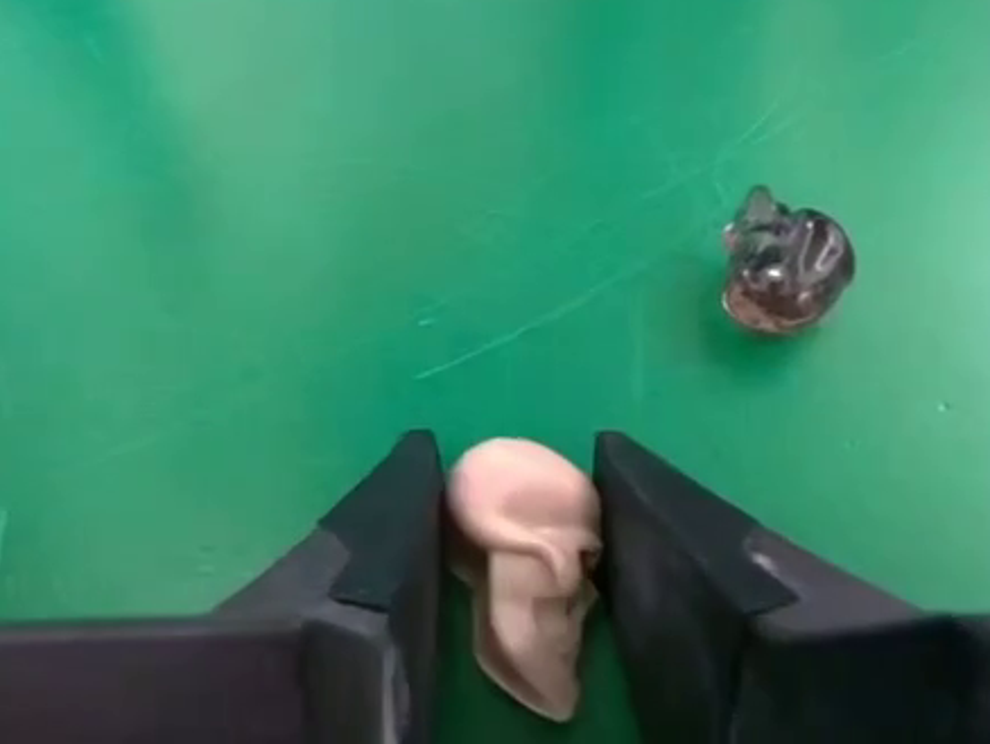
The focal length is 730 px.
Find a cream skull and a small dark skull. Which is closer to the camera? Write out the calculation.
Cream skull: pixel (523, 496), depth ≈ 8.9 cm
Small dark skull: pixel (789, 247), depth ≈ 11.0 cm
Depths: 8.9 < 11.0
Closer to the camera: cream skull
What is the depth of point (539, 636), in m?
0.085
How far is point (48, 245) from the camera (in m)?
0.134
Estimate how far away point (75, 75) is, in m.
0.164
